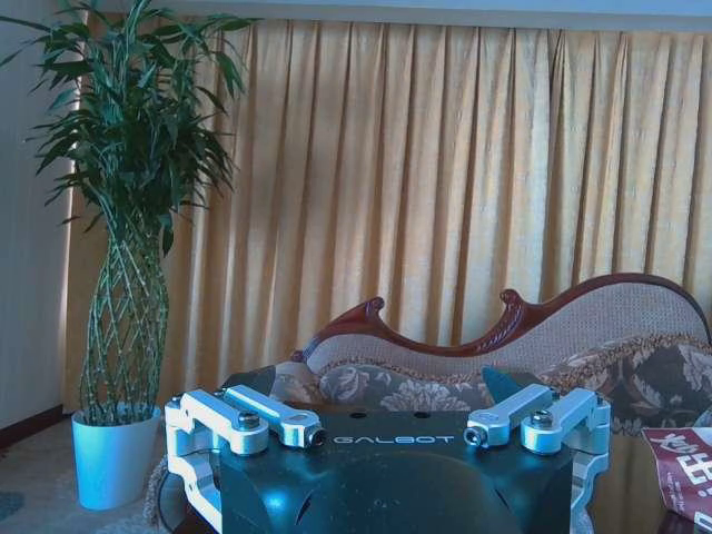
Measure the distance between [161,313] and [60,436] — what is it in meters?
1.147

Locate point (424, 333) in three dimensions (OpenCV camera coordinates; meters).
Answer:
(0.359, 0.329, 2.378)

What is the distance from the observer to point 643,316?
172.3 centimetres

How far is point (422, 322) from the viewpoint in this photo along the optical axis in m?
2.382

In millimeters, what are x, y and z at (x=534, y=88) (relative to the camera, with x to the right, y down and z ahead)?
(938, -979, 2318)

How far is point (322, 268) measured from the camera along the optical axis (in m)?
2.457

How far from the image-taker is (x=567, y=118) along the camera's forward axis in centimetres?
233.4

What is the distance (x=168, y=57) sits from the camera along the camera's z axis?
6.046ft

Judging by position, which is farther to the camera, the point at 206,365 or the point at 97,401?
the point at 206,365

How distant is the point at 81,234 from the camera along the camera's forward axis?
2.484 meters

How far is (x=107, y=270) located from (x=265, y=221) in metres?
0.917

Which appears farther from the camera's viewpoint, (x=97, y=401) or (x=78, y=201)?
(x=78, y=201)

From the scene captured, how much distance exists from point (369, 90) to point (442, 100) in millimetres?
398

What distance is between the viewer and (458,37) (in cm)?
235.9

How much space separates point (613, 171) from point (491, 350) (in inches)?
50.98

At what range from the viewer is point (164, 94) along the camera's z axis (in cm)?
200.0

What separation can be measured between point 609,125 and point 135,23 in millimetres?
2305

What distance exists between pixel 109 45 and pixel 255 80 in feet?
2.912

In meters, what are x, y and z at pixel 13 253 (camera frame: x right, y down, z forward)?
(-1.717, -0.097, 2.168)

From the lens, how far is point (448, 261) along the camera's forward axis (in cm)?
237.5

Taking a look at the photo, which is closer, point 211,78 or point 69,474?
point 69,474
